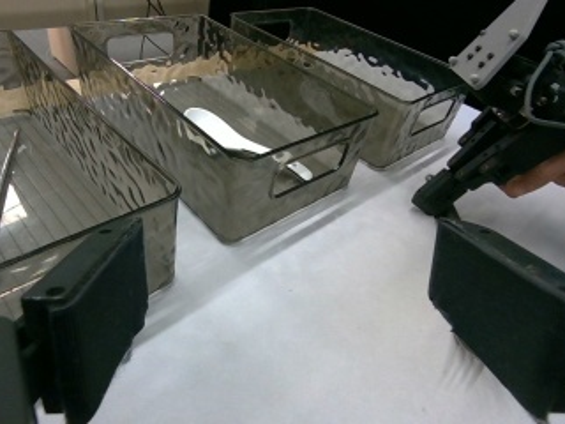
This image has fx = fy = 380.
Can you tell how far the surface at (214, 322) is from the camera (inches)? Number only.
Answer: 9.2
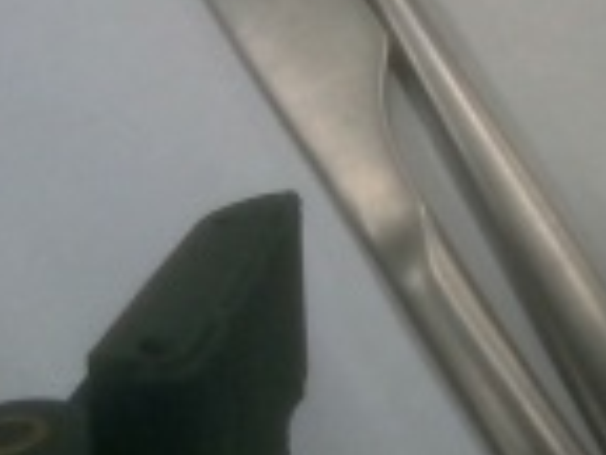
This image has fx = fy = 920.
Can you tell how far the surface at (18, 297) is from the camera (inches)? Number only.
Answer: 6.2
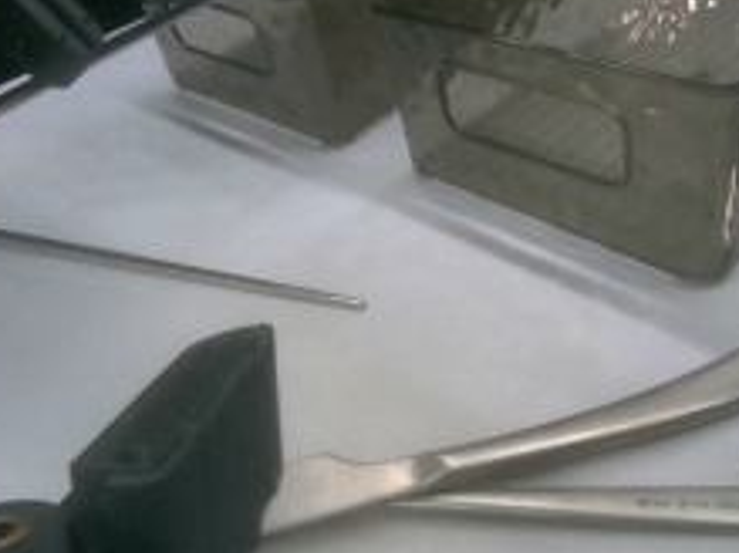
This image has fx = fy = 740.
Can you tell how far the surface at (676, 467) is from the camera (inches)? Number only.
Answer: 7.8
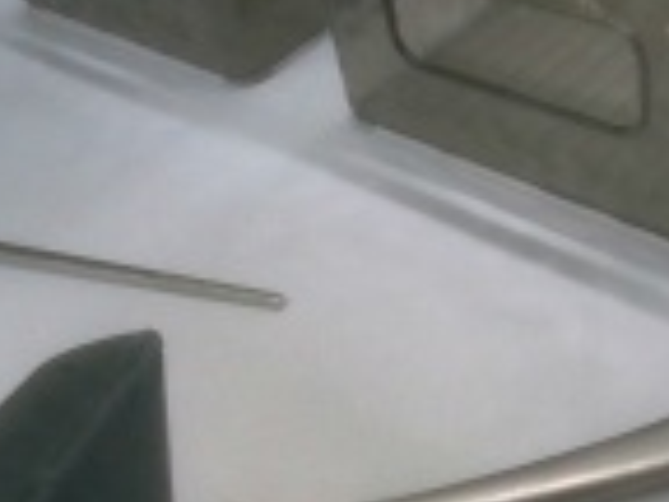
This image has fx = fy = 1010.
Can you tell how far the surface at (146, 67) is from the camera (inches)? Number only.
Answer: 15.6
